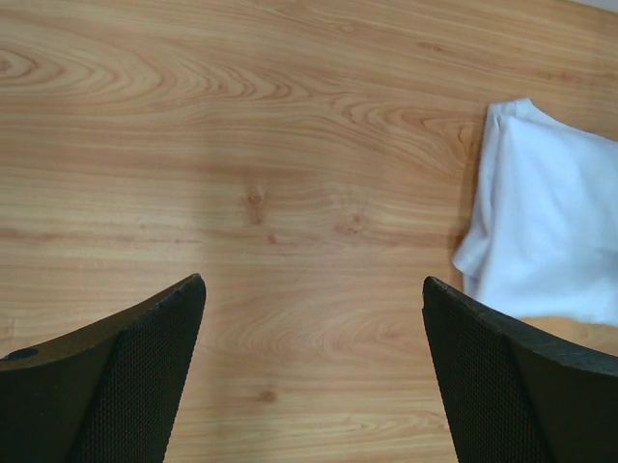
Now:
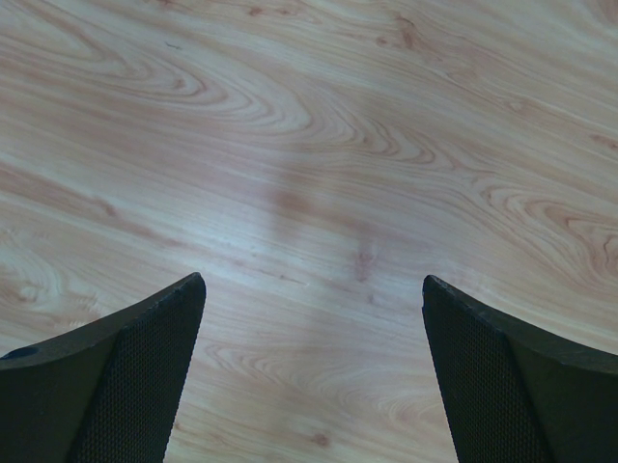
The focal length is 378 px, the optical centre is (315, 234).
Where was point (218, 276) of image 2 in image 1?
[109, 258]
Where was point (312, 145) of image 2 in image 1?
[169, 102]
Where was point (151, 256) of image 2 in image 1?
[25, 258]
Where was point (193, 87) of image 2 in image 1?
[22, 66]
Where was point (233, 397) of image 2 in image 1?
hidden
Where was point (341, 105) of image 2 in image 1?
[186, 57]
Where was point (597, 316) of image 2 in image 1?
[472, 200]
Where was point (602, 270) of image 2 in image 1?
[463, 158]
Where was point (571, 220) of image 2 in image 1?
[425, 120]
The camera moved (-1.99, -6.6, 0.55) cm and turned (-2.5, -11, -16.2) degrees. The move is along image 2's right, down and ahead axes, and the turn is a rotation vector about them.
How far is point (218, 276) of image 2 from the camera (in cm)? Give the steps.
In image 1: (109, 258)
Lens distortion: small
With the camera's turn undone = (109, 258) rotated by (2.5, 11, 16.2) degrees = (198, 196)
Disparity in y = 196 − 276 = -80 px
Pixels from centre = 196 − 234 = -38 px
Depth = (focal length × move down − pixels from centre × move ahead) ÷ disparity = (378 × (-6.6) − (-38) × 0.55) ÷ (-80) = (-2494.8 − (-20.9)) ÷ (-80) = -2473.9 ÷ (-80) = 30.9 cm
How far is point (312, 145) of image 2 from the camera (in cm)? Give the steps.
In image 1: (169, 102)
Lens distortion: small
With the camera's turn undone = (169, 102) rotated by (2.5, 11, 16.2) degrees = (288, 65)
Disparity in y = 65 − 145 = -80 px
Pixels from centre = 65 − 234 = -169 px
Depth = (focal length × move down − pixels from centre × move ahead) ÷ disparity = (378 × (-6.6) − (-169) × 0.55) ÷ (-80) = (-2494.8 − (-92.95)) ÷ (-80) = -2401.85 ÷ (-80) = 30.0 cm
